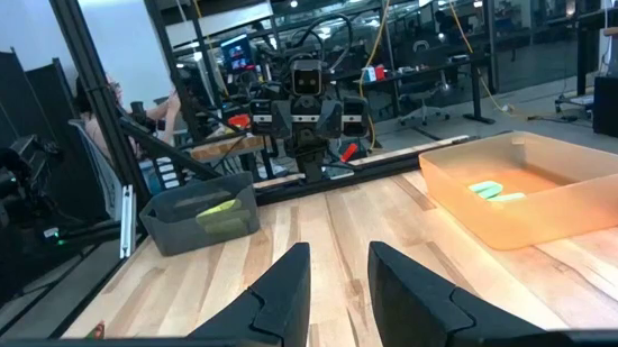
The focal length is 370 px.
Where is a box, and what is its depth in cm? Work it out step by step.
Pixel: (183, 230)
Endpoints: (147, 229), (254, 199)
Size in the image = √((254 − 147)² + (229 − 199)²) = 111 px
Actual size ≈ 18.2 cm
Depth = focal length × actual size ÷ size in the image = 370 × 18.2 ÷ 111 = 60.7 cm
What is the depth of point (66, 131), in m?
3.336
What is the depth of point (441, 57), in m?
4.318
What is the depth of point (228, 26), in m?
4.708
